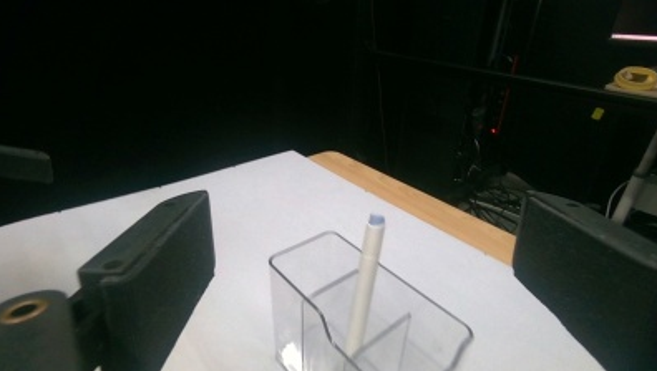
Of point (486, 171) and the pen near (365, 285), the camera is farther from point (486, 171).
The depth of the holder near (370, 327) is 26cm.
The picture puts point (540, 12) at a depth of 175cm.
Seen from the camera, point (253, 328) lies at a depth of 33cm.
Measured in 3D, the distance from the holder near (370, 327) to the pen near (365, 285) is 3cm.
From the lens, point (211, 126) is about 93cm away.
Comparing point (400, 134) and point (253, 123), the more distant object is point (400, 134).
